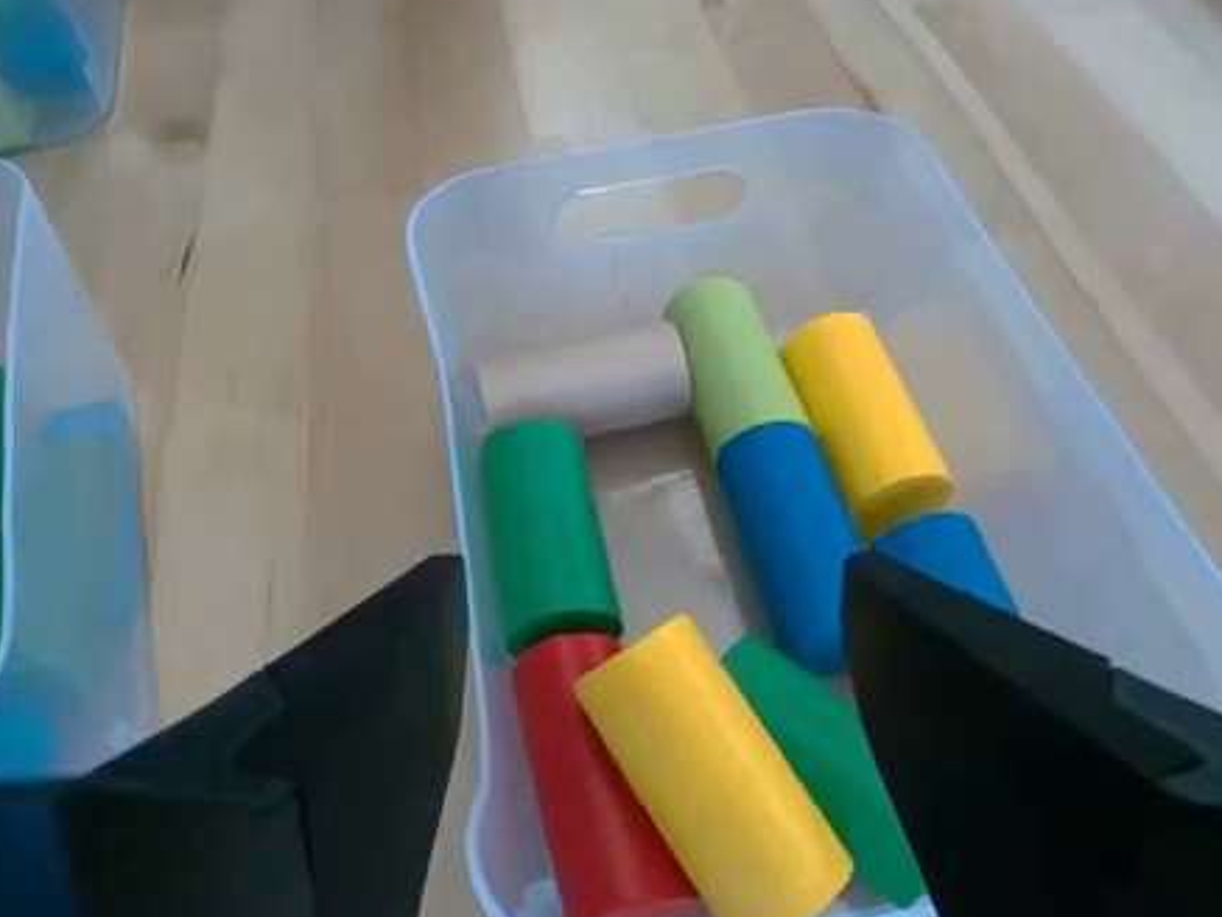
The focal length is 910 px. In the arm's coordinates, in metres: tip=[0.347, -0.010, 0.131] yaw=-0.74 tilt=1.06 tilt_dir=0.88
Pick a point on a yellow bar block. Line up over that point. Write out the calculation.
Yellow bar block: pixel (720, 792)
Spot straight below the gripper: (666, 867)
Offset right in the image: about 0.011 m
Offset up in the image: about 0.009 m
Image right, in the arm's axes = (cos(yaw), sin(yaw)) = (cos(-0.74), sin(-0.74)) = (0.738, -0.674)
Image up, in the arm's axes = (-sin(yaw), cos(yaw)) = (0.674, 0.738)
Move = offset right * image right + offset up * image up = 0.011 * (0.738, -0.674) + 0.009 * (0.674, 0.738) = (0.014, -0.001) m
New position = tip + move = (0.347, -0.010) + (0.014, -0.001) = (0.361, -0.011) m
Length of the move = sqrt(0.014^2 + (-0.001)^2) = 0.014 m
Already lined up (within 0.02 m)? 0.014 < 0.02, so yes
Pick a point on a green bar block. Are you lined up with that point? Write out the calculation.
Green bar block: pixel (806, 714)
Spot straight below the gripper: (666, 867)
Offset right in the image: about 0.033 m
Offset up in the image: about 0.031 m
Image right, in the arm's axes = (cos(yaw), sin(yaw)) = (cos(-0.74), sin(-0.74)) = (0.738, -0.674)
Image up, in the arm's axes = (-sin(yaw), cos(yaw)) = (0.674, 0.738)
Move = offset right * image right + offset up * image up = 0.033 * (0.738, -0.674) + 0.031 * (0.674, 0.738) = (0.045, 0.001) m
New position = tip + move = (0.347, -0.010) + (0.045, 0.001) = (0.392, -0.009) m
Length of the move = sqrt(0.045^2 + 0.001^2) = 0.045 m
Lined up (within 0.02 m)? 0.045 >= 0.02, so no
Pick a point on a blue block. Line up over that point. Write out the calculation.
Blue block: pixel (789, 513)
Spot straight below the gripper: (666, 867)
Offset right in the image: about 0.036 m
Offset up in the image: about 0.085 m
Image right, in the arm's axes = (cos(yaw), sin(yaw)) = (cos(-0.74), sin(-0.74)) = (0.738, -0.674)
Image up, in the arm's axes = (-sin(yaw), cos(yaw)) = (0.674, 0.738)
Move = offset right * image right + offset up * image up = 0.036 * (0.738, -0.674) + 0.085 * (0.674, 0.738) = (0.084, 0.038) m
New position = tip + move = (0.347, -0.010) + (0.084, 0.038) = (0.431, 0.028) m
Length of the move = sqrt(0.084^2 + 0.038^2) = 0.092 m
Already lined up (within 0.02 m)? 0.092 >= 0.02, so no
